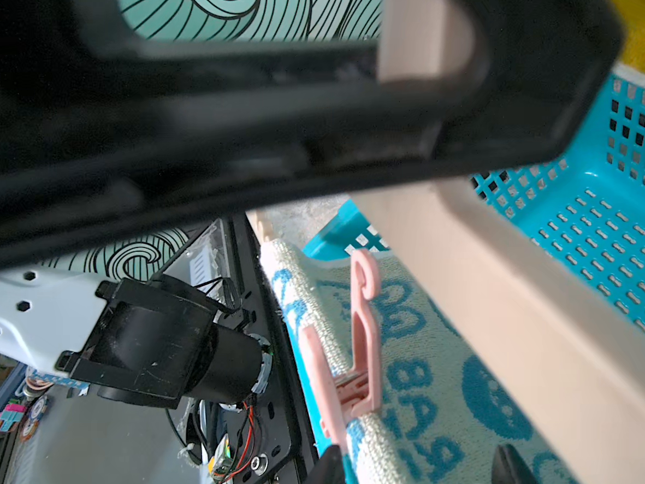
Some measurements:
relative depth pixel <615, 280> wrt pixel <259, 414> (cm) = -15.3
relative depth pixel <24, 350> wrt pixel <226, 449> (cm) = -7.9
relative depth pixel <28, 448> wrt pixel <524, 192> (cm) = 39.6
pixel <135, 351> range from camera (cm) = 30.1
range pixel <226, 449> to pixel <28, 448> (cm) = 47.4
